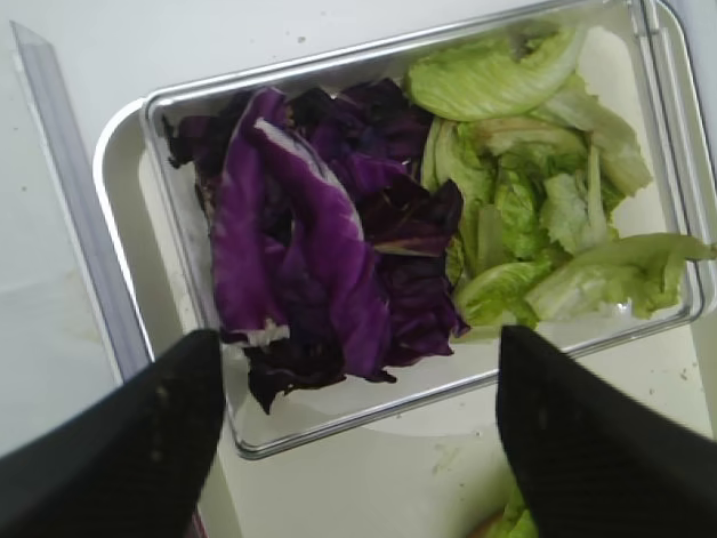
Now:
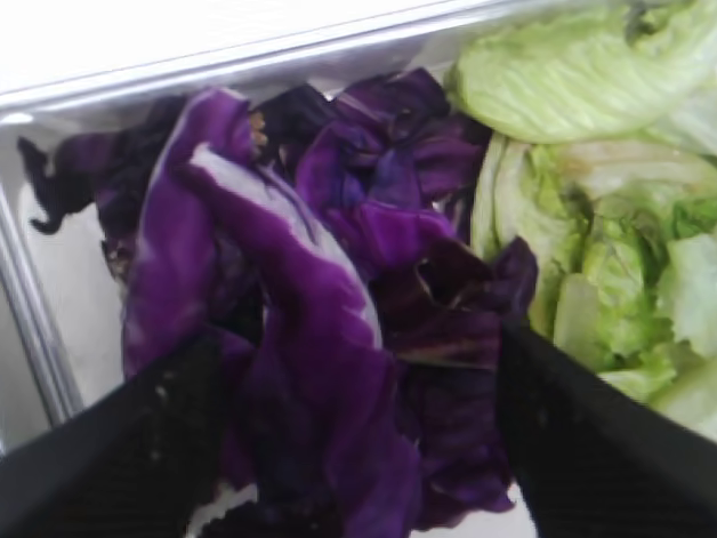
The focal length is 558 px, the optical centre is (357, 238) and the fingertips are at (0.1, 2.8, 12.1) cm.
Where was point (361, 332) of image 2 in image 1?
[350, 229]
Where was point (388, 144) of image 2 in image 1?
[367, 123]
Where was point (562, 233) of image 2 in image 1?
[480, 180]
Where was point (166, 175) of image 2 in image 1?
[239, 135]
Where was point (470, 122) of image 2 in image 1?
[420, 111]
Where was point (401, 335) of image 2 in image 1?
[376, 236]
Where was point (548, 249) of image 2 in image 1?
[472, 190]
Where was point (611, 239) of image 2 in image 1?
[511, 182]
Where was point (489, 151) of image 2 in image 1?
[431, 128]
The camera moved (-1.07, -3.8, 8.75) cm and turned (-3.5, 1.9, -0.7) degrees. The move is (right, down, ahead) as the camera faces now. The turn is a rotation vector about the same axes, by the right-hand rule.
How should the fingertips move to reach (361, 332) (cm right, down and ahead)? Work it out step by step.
In image 1: (350, 229)
Lens distortion: small
With the camera's turn undone = (350, 229) rotated by (3.5, -1.9, 0.7) degrees = (332, 195)
Shift in y = 195 − 332 = -137 px
Pixels from centre = 195 − 238 = -43 px
Depth = (focal length × move down − pixels from centre × move ahead) ÷ shift = (558 × (-3.8) − (-43) × 8.75) ÷ (-137) = (-2120.4 − (-376.25)) ÷ (-137) = -1744.15 ÷ (-137) = 12.7 cm
Right of the camera = (x − centre x) × depth ÷ focal length = (361 − 357) × 12.7 ÷ 558 = 0.1 cm
Down from the camera = (y − centre y) × depth ÷ focal length = (332 − 238) × 12.7 ÷ 558 = 2.1 cm
From the fingertips = (right, down, depth) − fingertips = (0.1, 2.1, 12.7) − (0.1, 2.8, 12.1) = (0.0, -0.7, 0.6) cm
If I closed now, would that point be between the fingertips? maybe
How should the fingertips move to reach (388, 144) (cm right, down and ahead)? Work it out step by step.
In image 1: (367, 123)
Lens distortion: small
With the camera's turn undone = (367, 123) rotated by (3.5, -1.9, 0.7) degrees = (350, 87)
Shift in y = 87 − 144 = -57 px
Pixels from centre = 87 − 238 = -151 px
Depth = (focal length × move down − pixels from centre × move ahead) ÷ shift = (558 × (-3.8) − (-151) × 8.75) ÷ (-57) = (-2120.4 − (-1321.25)) ÷ (-57) = -799.15 ÷ (-57) = 14.0 cm
Right of the camera = (x − centre x) × depth ÷ focal length = (388 − 357) × 14.0 ÷ 558 = 0.8 cm
Down from the camera = (y − centre y) × depth ÷ focal length = (144 − 238) × 14.0 ÷ 558 = -2.4 cm
From the fingertips = (right, down, depth) − fingertips = (0.8, -2.4, 14.0) − (0.1, 2.8, 12.1) = (0.7, -5.2, 1.9) cm
If I closed now, would that point be between the fingertips? no
